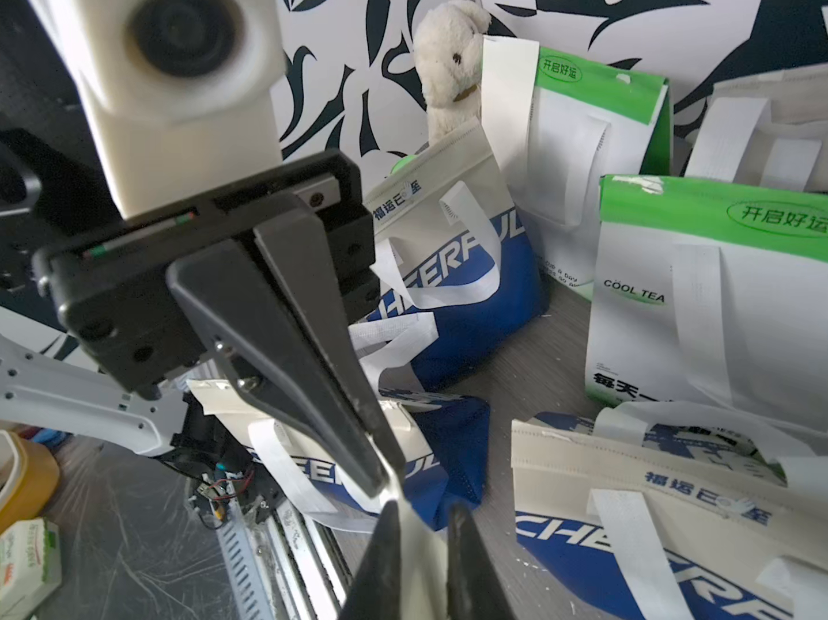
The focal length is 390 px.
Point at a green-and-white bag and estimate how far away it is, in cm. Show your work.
Location: (575, 117)
Edges: (565, 283), (580, 58)
Apparent size = √((580 − 565)² + (283 − 58)²) = 225 px
True size ≈ 22.5 cm
Depth = focal length × true size ÷ apparent size = 390 × 22.5 ÷ 225 = 39.0 cm
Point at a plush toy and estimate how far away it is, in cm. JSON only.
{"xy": [452, 28], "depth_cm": 54.9}
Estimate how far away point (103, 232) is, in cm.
11.0
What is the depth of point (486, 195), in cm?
37.3
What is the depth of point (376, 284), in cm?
17.7
